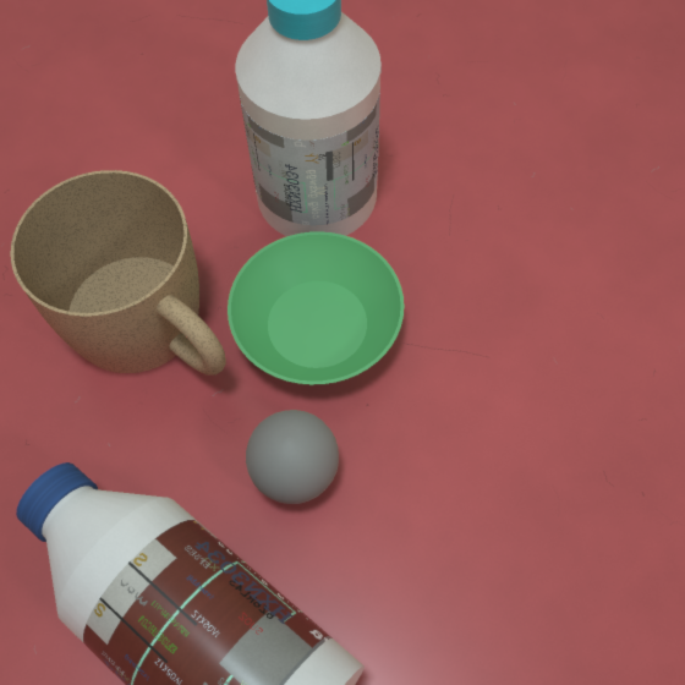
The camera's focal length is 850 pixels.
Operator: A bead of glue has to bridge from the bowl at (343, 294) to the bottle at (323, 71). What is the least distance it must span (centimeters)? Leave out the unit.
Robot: 1.0
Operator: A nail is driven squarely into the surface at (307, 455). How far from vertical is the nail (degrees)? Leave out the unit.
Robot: 30
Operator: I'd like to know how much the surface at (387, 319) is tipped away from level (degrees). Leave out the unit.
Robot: 50
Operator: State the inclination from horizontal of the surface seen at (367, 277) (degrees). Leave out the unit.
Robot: 48
